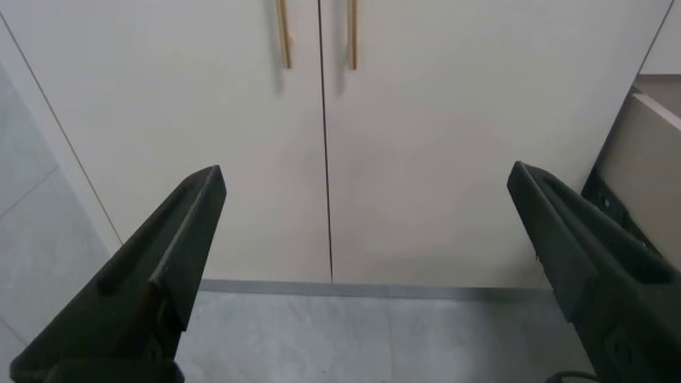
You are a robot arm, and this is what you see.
Estimate the camera's range to the double cabinet doors at <437, 130>. Report lengths in inches.
Answer:
Approximately 21.5 inches.
What's the z-distance of the point at <332, 25> from the camera, in inches?
Answer:
I'd estimate 18.1 inches.
Compute the depth of the point at <411, 235> in camera coordinates. Report lengths in inches.
Answer:
27.1 inches or so.
distance from camera to the point at <549, 78>, in inches?
Answer:
About 19.2 inches from the camera.
Looking at this photo, what's the depth of the point at <432, 363>, in inches?
Answer:
It's about 30.2 inches away.
depth from camera for the point at <352, 97>
Report lengths in inches.
Answer:
20.5 inches from the camera.
How far into the scene is the point at <119, 37>, counting from the camera, in inches?
Answer:
Close to 19.0 inches.
From where this photo was taken, how far away is the point at <622, 162>, in inches?
Answer:
21.0 inches from the camera.
